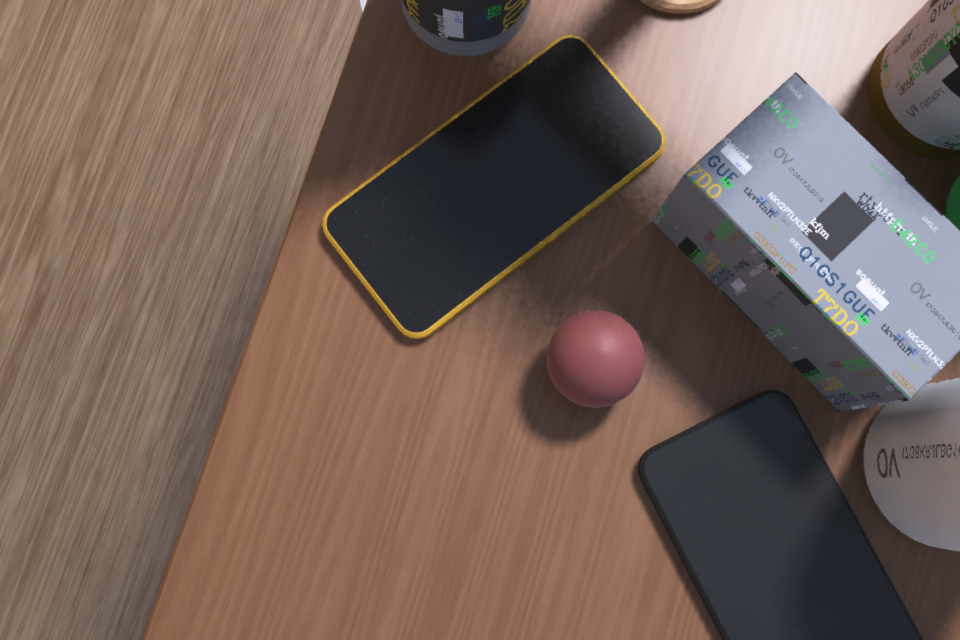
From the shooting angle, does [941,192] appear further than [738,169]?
Yes

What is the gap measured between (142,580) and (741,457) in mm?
955

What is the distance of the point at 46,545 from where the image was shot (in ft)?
2.78

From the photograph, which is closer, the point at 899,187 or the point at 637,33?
the point at 899,187

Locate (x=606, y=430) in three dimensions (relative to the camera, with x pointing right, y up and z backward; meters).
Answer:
(0.058, -0.051, -0.419)

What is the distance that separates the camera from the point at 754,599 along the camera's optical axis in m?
0.40

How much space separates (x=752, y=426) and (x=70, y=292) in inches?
22.52

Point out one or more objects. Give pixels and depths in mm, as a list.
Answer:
- box [823,249]: 361 mm
- phone [493,186]: 429 mm

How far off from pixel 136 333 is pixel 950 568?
2.445 ft

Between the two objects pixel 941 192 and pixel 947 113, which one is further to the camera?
pixel 941 192

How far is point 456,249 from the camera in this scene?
424 mm

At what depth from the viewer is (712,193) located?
365 millimetres

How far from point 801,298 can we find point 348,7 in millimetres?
1065

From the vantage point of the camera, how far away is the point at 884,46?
1.465ft

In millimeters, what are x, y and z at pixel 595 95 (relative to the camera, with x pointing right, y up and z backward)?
(55, 107, -436)

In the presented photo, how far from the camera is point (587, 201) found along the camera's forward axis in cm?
42.8

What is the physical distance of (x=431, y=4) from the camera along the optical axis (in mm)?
406

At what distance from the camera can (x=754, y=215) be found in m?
0.36
